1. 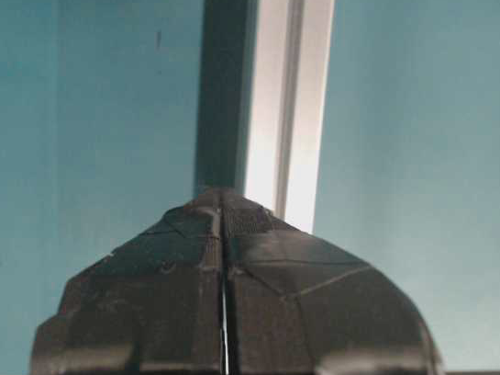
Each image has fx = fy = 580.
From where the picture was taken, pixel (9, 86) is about 0.285 metres away.
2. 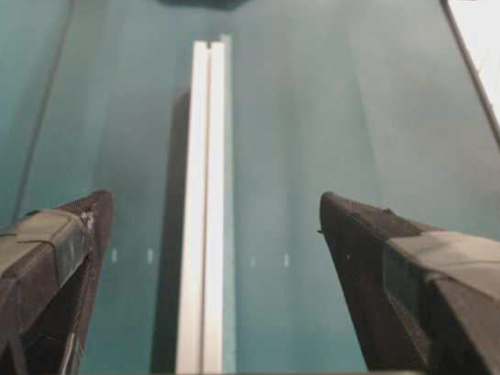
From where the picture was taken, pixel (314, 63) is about 0.646 metres away.
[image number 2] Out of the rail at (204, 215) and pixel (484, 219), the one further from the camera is pixel (484, 219).
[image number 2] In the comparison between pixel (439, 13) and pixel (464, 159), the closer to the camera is pixel (464, 159).
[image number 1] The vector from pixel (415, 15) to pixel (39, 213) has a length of 0.216 metres.
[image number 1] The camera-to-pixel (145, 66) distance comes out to 0.290 metres.
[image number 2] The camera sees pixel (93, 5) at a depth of 0.668 metres.
